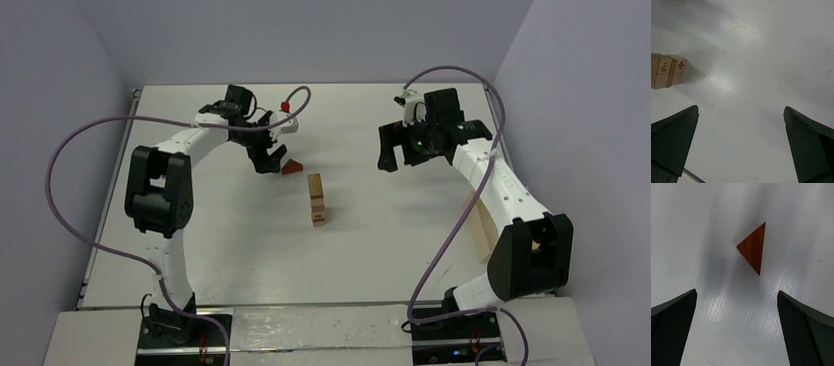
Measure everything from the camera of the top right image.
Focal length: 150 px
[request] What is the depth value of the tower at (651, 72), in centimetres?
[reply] Approx. 25.2 centimetres.
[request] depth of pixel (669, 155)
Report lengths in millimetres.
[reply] Approx. 97 millimetres.
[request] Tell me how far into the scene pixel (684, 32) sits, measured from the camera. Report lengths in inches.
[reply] Approx. 12.5 inches.
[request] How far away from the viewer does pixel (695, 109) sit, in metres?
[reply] Approx. 0.144 metres.
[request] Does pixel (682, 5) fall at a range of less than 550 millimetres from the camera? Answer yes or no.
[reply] Yes.
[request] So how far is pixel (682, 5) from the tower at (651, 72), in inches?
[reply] Approx. 6.2 inches.
